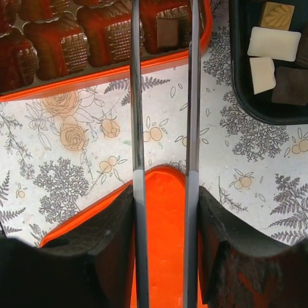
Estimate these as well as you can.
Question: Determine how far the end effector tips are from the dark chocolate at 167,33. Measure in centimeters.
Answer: 11.8 cm.

